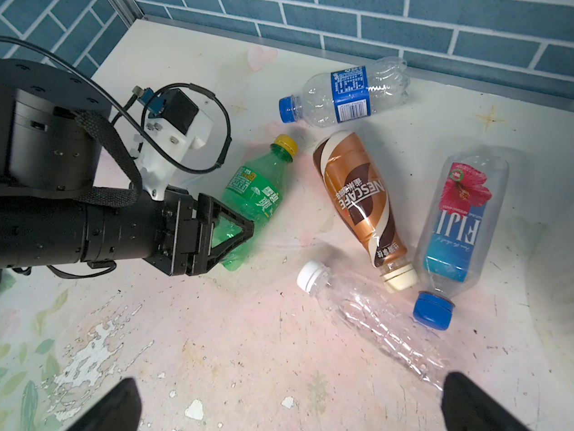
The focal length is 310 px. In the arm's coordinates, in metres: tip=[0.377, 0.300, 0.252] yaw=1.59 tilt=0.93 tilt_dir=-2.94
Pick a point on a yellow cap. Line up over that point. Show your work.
Yellow cap: pixel (284, 141)
Spot straight below the gripper: (341, 379)
Offset right in the image: about -0.044 m
Offset up in the image: about 0.241 m
Image right, in the arm's axes = (cos(yaw), sin(yaw)) = (cos(1.59), sin(1.59)) = (-0.019, 1.000)
Image up, in the arm's axes = (-sin(yaw), cos(yaw)) = (-1.000, -0.019)
Move = offset right * image right + offset up * image up = -0.044 * (-0.019, 1.000) + 0.241 * (-1.000, -0.019) = (-0.240, -0.049) m
Target = tip + move = (0.377, 0.300) + (-0.240, -0.049) = (0.137, 0.251) m
Distance to move = sqrt((-0.240)^2 + (-0.049)^2) = 0.245 m
Already lined up (within 0.02 m)? 0.245 >= 0.02, so no
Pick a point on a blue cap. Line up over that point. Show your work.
Blue cap: pixel (432, 311)
Spot straight below the gripper: (341, 379)
Offset right in the image: about 0.086 m
Offset up in the image: about 0.050 m
Image right, in the arm's axes = (cos(yaw), sin(yaw)) = (cos(1.59), sin(1.59)) = (-0.019, 1.000)
Image up, in the arm's axes = (-sin(yaw), cos(yaw)) = (-1.000, -0.019)
Move = offset right * image right + offset up * image up = 0.086 * (-0.019, 1.000) + 0.050 * (-1.000, -0.019) = (-0.052, 0.085) m
Target = tip + move = (0.377, 0.300) + (-0.052, 0.085) = (0.325, 0.385) m
Distance to move = sqrt((-0.052)^2 + 0.085^2) = 0.100 m
Already lined up (within 0.02 m)? 0.100 >= 0.02, so no
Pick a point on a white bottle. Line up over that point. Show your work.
White bottle: pixel (347, 94)
Spot straight below the gripper: (341, 379)
Offset right in the image: about 0.035 m
Offset up in the image: about 0.282 m
Image right, in the arm's axes = (cos(yaw), sin(yaw)) = (cos(1.59), sin(1.59)) = (-0.019, 1.000)
Image up, in the arm's axes = (-sin(yaw), cos(yaw)) = (-1.000, -0.019)
Move = offset right * image right + offset up * image up = 0.035 * (-0.019, 1.000) + 0.282 * (-1.000, -0.019) = (-0.283, 0.030) m
Target = tip + move = (0.377, 0.300) + (-0.283, 0.030) = (0.094, 0.330) m
Distance to move = sqrt((-0.283)^2 + 0.030^2) = 0.285 m
Already lined up (within 0.02 m)? 0.285 >= 0.02, so no
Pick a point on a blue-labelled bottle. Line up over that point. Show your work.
Blue-labelled bottle: pixel (468, 198)
Spot straight below the gripper: (341, 379)
Offset right in the image: about 0.133 m
Offset up in the image: about 0.141 m
Image right, in the arm's axes = (cos(yaw), sin(yaw)) = (cos(1.59), sin(1.59)) = (-0.019, 1.000)
Image up, in the arm's axes = (-sin(yaw), cos(yaw)) = (-1.000, -0.019)
Move = offset right * image right + offset up * image up = 0.133 * (-0.019, 1.000) + 0.141 * (-1.000, -0.019) = (-0.144, 0.130) m
Target = tip + move = (0.377, 0.300) + (-0.144, 0.130) = (0.233, 0.430) m
Distance to move = sqrt((-0.144)^2 + 0.130^2) = 0.194 m
Already lined up (within 0.02 m)? 0.194 >= 0.02, so no
